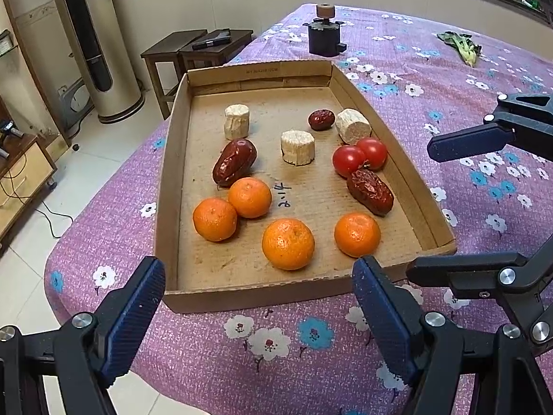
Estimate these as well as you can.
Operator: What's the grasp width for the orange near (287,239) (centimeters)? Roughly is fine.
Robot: 3
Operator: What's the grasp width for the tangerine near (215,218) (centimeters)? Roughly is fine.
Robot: 3
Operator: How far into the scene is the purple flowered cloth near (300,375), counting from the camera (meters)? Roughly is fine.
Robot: 0.15
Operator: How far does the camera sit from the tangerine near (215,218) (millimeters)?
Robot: 206
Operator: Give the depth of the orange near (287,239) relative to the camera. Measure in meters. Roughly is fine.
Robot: 0.19
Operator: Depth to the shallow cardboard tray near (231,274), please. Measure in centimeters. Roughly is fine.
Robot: 20
